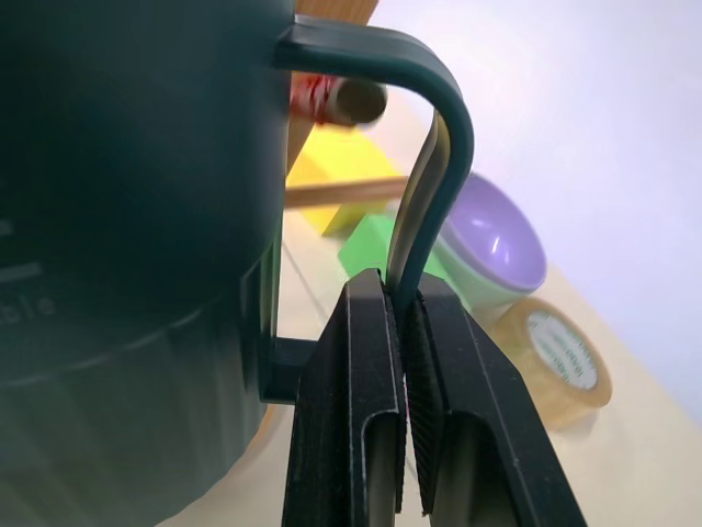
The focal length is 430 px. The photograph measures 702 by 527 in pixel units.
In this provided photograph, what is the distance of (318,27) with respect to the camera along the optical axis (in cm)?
6.1

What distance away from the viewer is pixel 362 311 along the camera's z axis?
0.073 metres

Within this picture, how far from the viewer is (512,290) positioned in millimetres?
333

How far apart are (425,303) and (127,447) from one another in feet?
0.192

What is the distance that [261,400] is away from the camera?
9.8 cm

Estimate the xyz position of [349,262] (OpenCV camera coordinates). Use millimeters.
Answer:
(3, 0, 357)

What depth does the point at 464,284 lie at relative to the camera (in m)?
0.327

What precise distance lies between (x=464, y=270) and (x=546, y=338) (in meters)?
0.112

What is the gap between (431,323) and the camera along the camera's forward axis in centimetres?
7.1

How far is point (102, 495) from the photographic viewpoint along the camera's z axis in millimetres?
83

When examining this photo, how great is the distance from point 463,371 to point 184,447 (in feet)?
0.192

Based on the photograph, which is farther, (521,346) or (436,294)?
(521,346)

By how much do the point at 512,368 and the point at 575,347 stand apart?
0.359 m

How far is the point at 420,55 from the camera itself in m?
0.060

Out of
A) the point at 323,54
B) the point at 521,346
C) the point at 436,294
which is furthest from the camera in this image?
the point at 521,346

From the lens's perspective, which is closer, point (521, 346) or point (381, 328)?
point (381, 328)

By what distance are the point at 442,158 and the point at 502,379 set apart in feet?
0.111

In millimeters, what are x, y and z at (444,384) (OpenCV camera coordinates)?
(14, 17, 61)

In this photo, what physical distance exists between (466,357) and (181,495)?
7.6 cm

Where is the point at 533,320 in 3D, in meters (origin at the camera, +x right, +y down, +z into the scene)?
(0.160, 0.049, 0.366)

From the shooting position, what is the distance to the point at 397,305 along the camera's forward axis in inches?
3.14

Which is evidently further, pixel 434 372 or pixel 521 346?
pixel 521 346

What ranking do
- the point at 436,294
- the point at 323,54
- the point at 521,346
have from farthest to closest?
the point at 521,346 → the point at 436,294 → the point at 323,54
